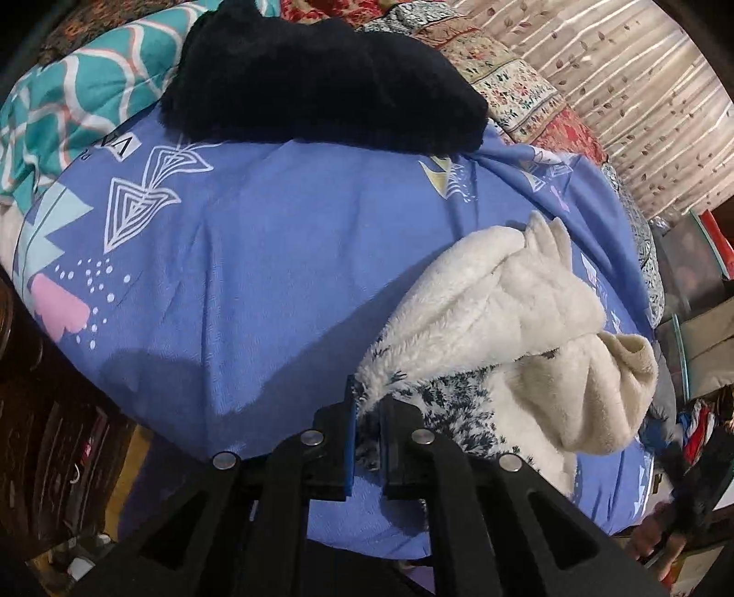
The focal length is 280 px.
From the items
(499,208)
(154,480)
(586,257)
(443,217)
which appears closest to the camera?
(154,480)

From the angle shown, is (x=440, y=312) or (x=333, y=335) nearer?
(x=440, y=312)

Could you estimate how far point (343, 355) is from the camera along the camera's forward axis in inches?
7.54

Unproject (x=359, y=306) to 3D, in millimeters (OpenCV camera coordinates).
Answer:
(-6, -3, 211)

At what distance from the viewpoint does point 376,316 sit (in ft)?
0.702

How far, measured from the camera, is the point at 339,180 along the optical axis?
257mm

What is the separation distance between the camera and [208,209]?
0.188m

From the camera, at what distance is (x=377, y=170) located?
28.9 cm

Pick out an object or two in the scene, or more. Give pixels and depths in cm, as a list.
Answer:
- cream fleece garment (514, 340): 15.9 cm
- blue bedsheet (275, 257): 19.8 cm
- dark navy garment (321, 78): 21.5 cm

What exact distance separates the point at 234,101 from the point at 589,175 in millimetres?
719

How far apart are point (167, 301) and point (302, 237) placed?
114mm

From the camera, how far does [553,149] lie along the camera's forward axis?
467 mm

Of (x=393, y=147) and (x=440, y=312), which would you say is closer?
(x=440, y=312)

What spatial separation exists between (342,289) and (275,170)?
13.4 cm

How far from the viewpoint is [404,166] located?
0.316 m

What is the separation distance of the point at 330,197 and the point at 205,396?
7.68 inches

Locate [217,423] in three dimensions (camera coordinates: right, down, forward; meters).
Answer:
(-0.089, 0.066, 0.141)

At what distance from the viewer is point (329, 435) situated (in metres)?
0.082
